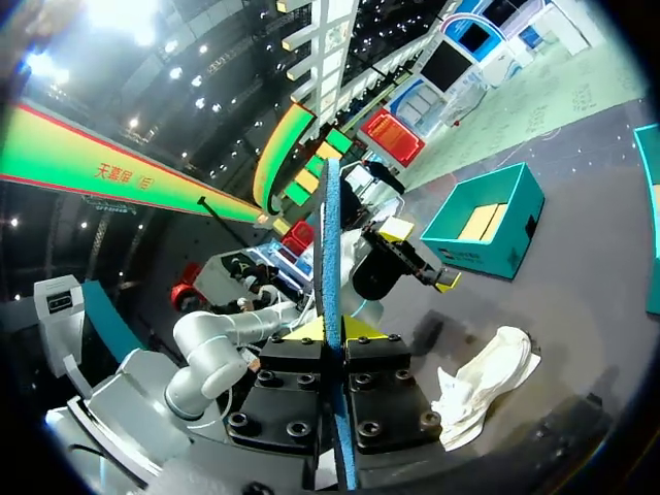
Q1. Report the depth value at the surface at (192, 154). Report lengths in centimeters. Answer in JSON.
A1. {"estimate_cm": 510}

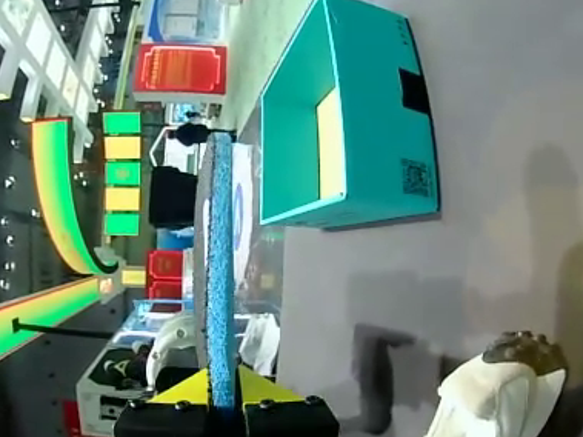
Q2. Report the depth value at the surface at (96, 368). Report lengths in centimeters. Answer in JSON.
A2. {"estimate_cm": 455}

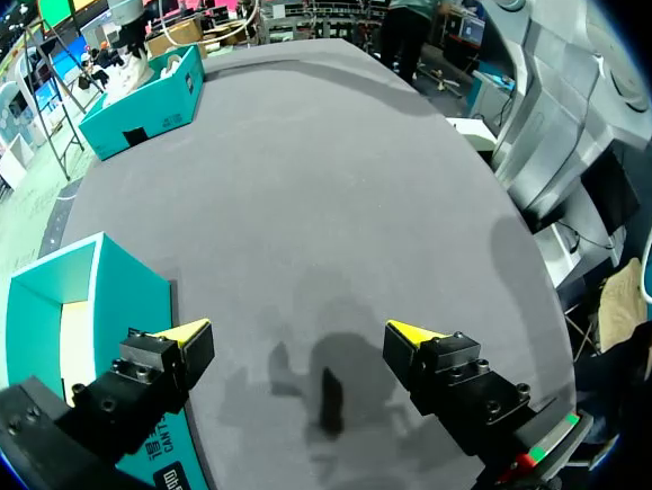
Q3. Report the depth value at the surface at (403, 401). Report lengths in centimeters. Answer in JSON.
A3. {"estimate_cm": 22}

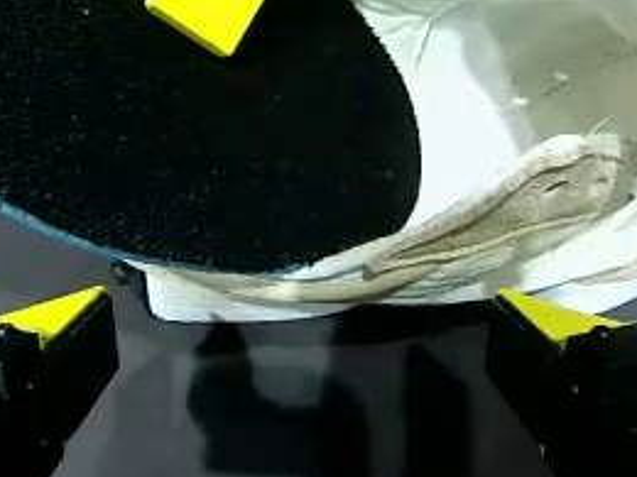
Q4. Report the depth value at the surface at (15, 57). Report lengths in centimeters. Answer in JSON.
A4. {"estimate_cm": 6}

